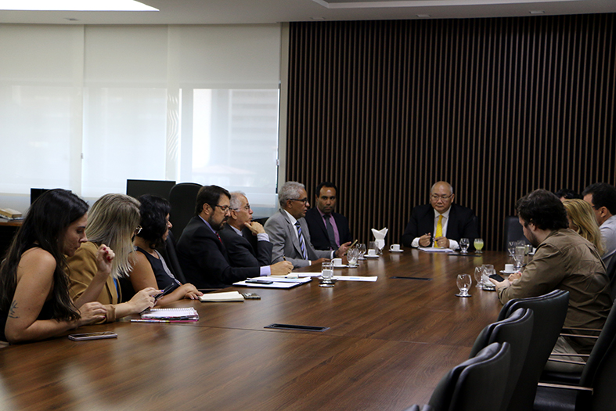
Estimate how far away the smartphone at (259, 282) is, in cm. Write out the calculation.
Opposite edges: (245, 281), (273, 282)
Actual size across the line of sight ~ 18.3 cm
Apparent size = sqrt((273 - 245)**2 + (282 - 281)**2) = 28 px
Focal length ~ 620 px
Distance = focal length * actual size / apparent size = 620 * 18.3 / 28 = 405.2 cm
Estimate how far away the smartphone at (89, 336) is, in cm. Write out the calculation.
Opposite edges: (68, 338), (117, 334)
Actual size across the line of sight ~ 20.0 cm
Apparent size = sqrt((117 - 68)**2 + (338 - 334)**2) = 49 px
Distance = focal length * actual size / apparent size = 620 * 20.0 / 49 = 253.1 cm
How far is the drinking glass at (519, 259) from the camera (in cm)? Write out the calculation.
Opposite edges: (520, 245), (517, 271)
Actual size across the line of sight ~ 20.1 cm
Apparent size = sqrt((520 - 517)**2 + (271 - 245)**2) = 26 px
Distance = focal length * actual size / apparent size = 620 * 20.1 / 26 = 479.3 cm
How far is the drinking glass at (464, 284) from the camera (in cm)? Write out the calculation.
Opposite edges: (463, 274), (463, 297)
Actual size across the line of sight ~ 13.9 cm
Apparent size = 297 - 274 = 23 px
Distance = focal length * actual size / apparent size = 620 * 13.9 / 23 = 374.7 cm
